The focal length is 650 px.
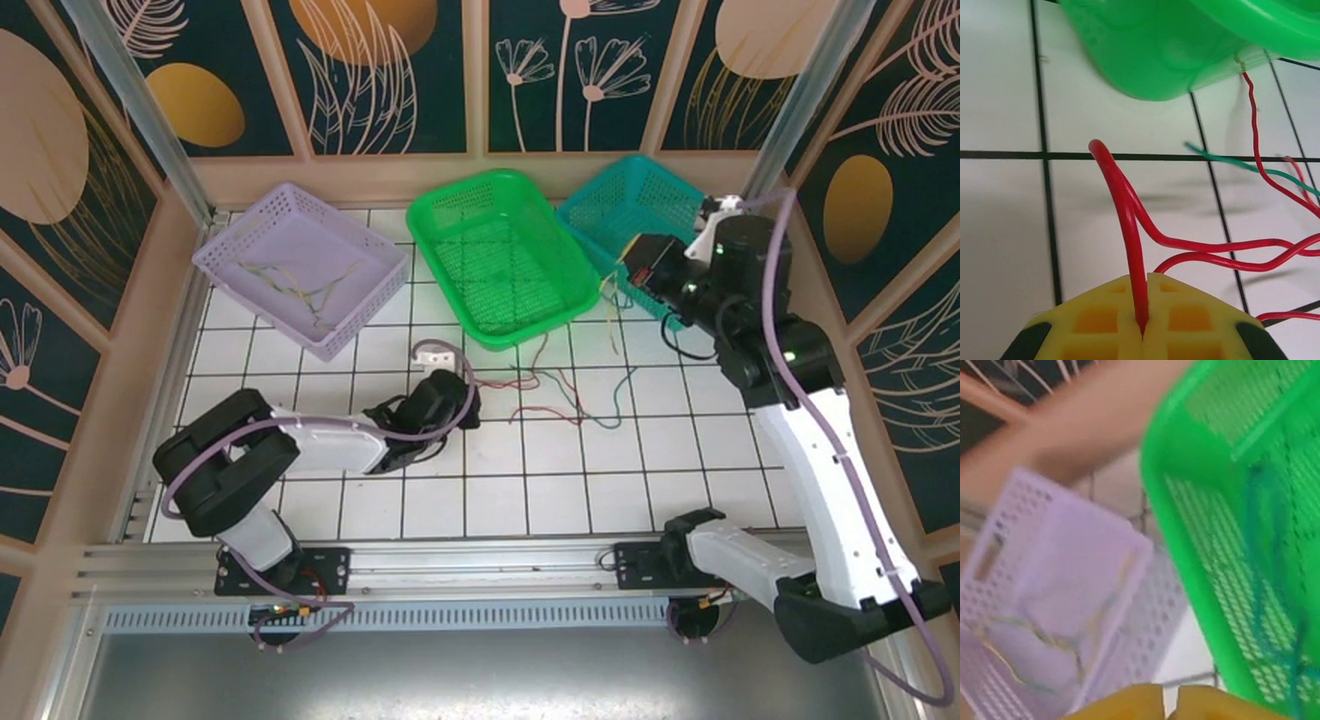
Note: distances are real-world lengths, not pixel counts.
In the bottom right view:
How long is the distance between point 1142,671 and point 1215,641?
18.0 cm

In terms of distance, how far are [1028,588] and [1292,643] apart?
1.478ft

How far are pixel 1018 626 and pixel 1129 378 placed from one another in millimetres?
349

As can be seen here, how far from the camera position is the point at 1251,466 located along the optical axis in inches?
25.36

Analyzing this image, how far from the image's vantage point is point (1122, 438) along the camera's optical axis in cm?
84.8

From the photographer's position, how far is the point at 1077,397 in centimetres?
78.1

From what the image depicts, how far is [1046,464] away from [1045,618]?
22.1 centimetres

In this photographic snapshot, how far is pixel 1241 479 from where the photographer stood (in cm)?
64.9

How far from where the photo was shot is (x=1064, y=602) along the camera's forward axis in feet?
2.644

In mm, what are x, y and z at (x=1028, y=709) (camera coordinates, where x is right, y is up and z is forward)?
(-123, -187, 748)

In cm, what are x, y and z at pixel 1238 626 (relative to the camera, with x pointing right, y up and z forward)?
(7.4, -6.4, 49.6)

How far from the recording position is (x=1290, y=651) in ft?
1.661

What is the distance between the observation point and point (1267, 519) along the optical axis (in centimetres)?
60.7

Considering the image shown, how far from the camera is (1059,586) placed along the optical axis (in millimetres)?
826

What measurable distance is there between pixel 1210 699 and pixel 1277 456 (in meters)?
0.560

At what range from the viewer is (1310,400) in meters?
0.612

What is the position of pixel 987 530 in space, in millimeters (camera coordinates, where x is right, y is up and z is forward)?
(-197, 13, 852)
